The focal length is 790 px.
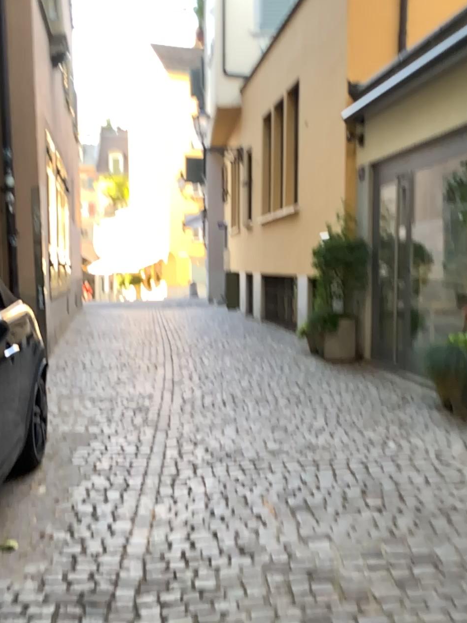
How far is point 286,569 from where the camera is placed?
10.6ft

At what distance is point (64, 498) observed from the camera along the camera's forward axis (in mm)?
4213

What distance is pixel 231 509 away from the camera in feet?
13.1

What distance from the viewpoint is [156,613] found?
287 cm

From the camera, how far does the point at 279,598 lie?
2.94 meters
